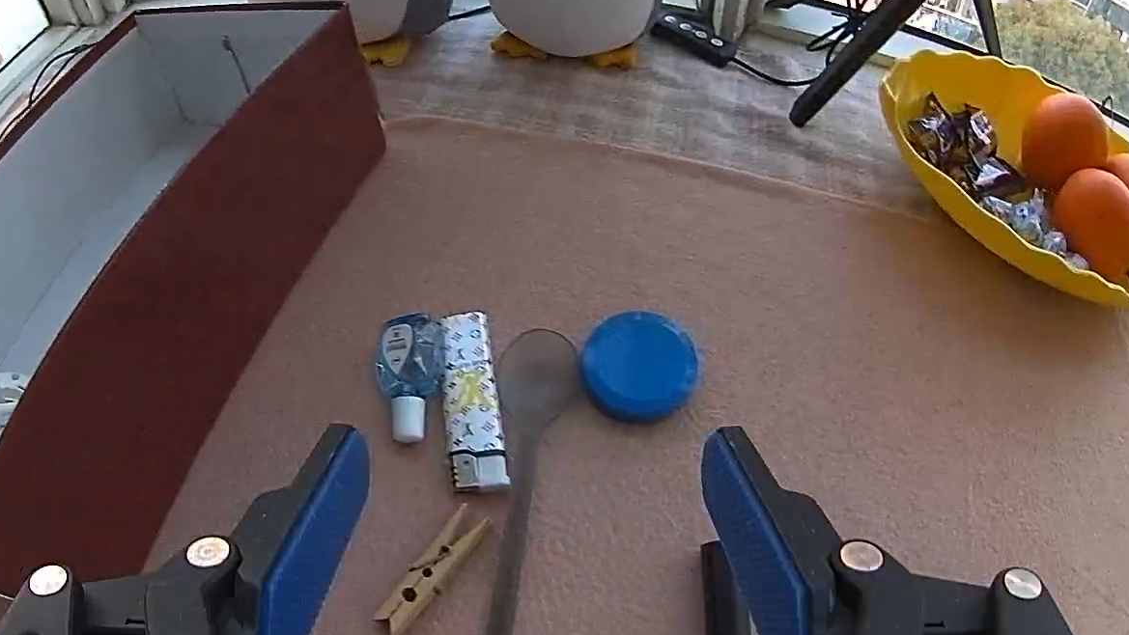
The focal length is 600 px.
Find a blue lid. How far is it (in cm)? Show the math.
Position in the image: (639, 356)
Opposite edges: (583, 373), (697, 359)
Size in pixels = √((697 − 583)² + (373 − 359)²) = 115 px
True size ≈ 5.0 cm
Depth = focal length × true size / size in pixels = 600 × 5.0 / 115 = 26.1 cm
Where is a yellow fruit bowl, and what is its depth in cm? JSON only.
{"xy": [1004, 90], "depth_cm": 33.0}
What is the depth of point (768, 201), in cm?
31.6
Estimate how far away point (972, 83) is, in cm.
33.4
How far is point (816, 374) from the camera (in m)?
0.251
